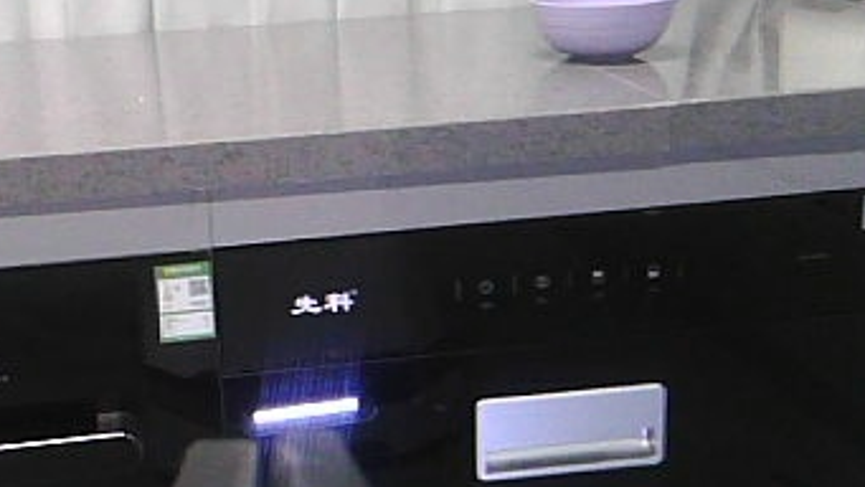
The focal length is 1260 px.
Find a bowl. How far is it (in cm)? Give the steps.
Location: (597, 21)
Edges: (539, 24), (665, 24)
Apparent span = 665 - 539 = 126 px
Real span: about 11.2 cm
Depth = focal length * real span / apparent span = 1260 * 11.2 / 126 = 112.0 cm
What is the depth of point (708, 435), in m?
1.090
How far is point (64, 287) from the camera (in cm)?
98.6
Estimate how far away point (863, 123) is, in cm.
101.2
